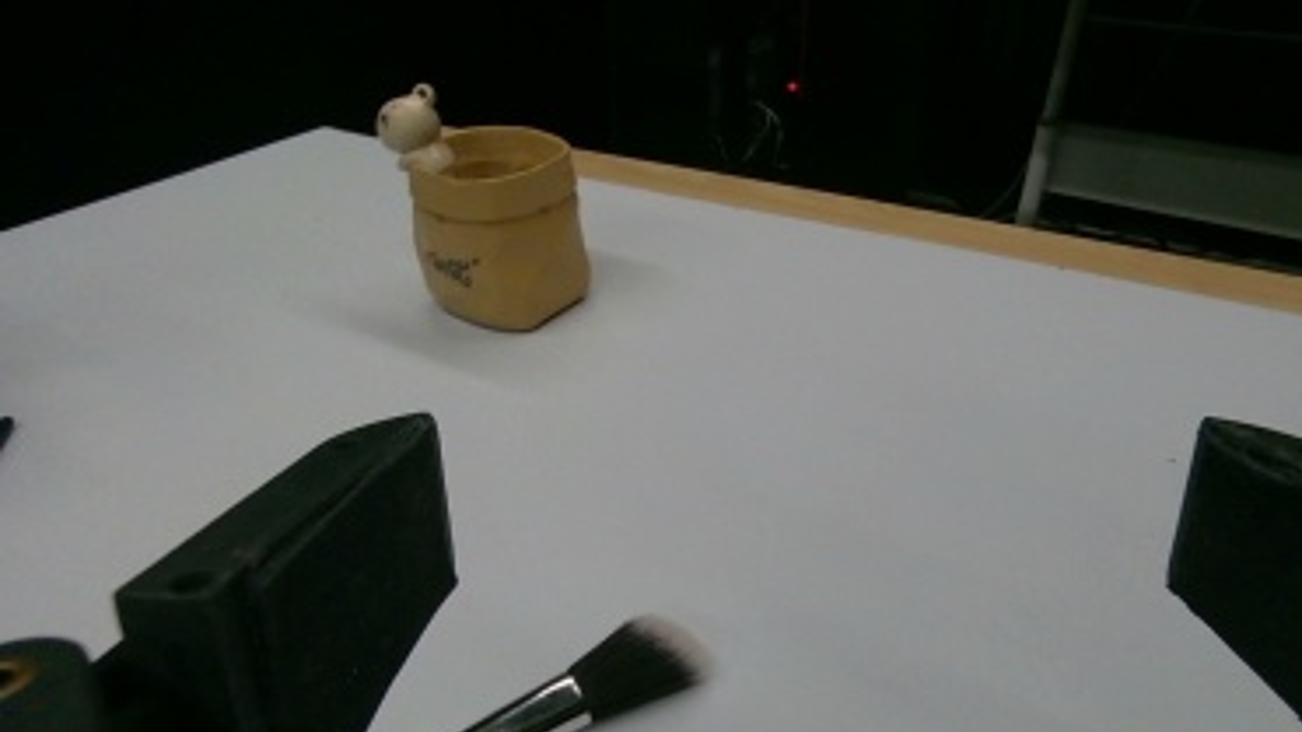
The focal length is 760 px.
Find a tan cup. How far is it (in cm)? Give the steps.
Pixel: (498, 229)
Opposite edges: (415, 241), (577, 215)
Size in pixels = sqrt((577 - 415)^2 + (241 - 215)^2) = 164 px
Physical size ≈ 7.7 cm
Depth = focal length * physical size / size in pixels = 760 * 7.7 / 164 = 35.7 cm
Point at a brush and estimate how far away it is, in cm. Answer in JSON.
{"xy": [645, 663], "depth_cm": 21.0}
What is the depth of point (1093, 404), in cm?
31.4
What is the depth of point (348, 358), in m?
0.352
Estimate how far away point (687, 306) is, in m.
0.385
